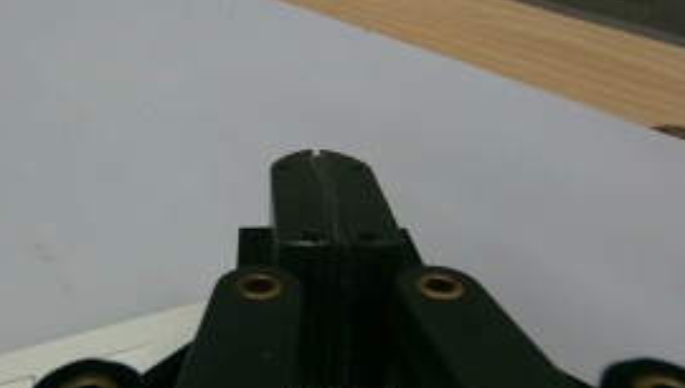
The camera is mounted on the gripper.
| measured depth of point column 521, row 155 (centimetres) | 21.7 |
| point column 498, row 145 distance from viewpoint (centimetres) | 22.0 |
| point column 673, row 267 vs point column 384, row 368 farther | point column 673, row 267 |
